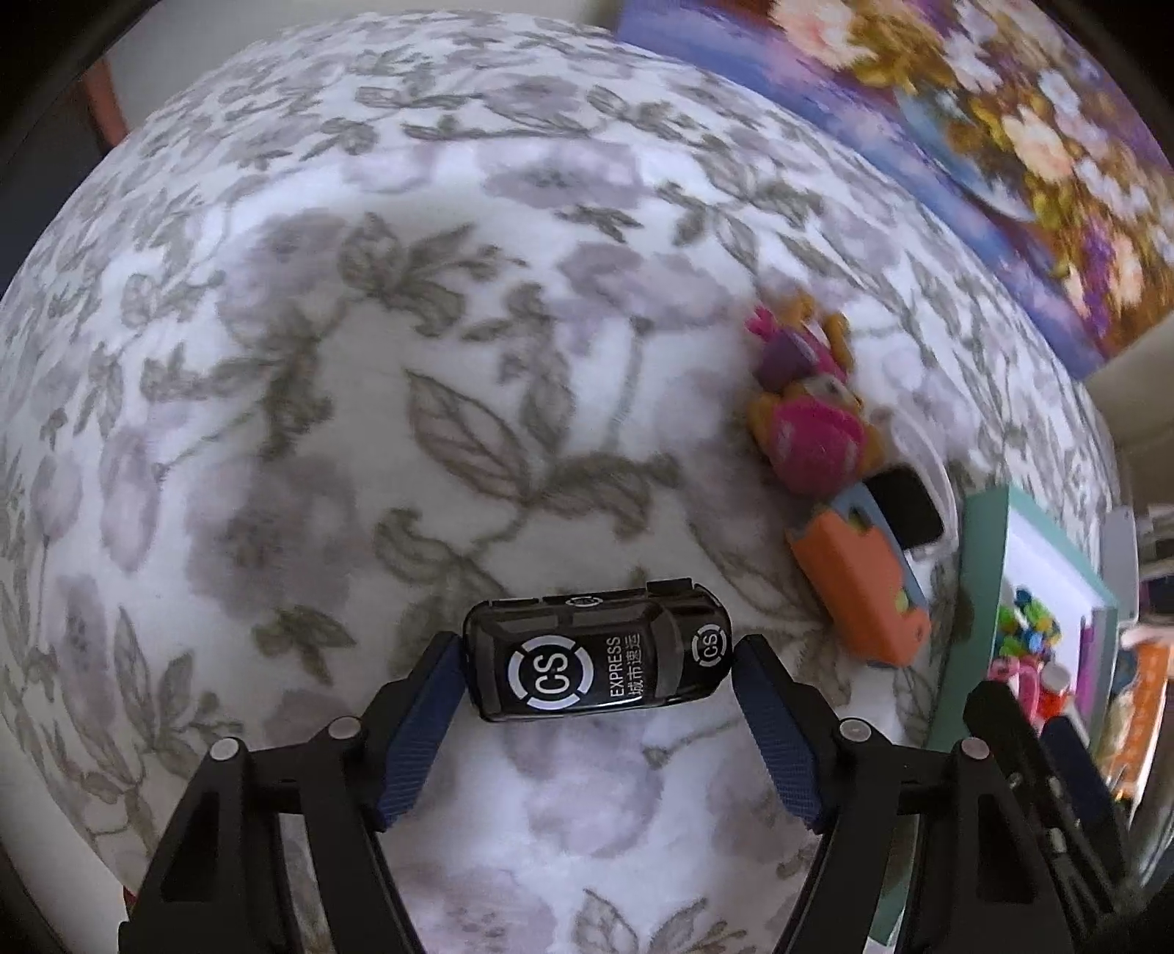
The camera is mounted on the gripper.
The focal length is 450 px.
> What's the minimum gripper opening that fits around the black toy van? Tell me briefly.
The black toy van measures 3.0 cm across.
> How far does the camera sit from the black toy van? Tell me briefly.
Measured from the camera, the black toy van is 9.9 cm away.
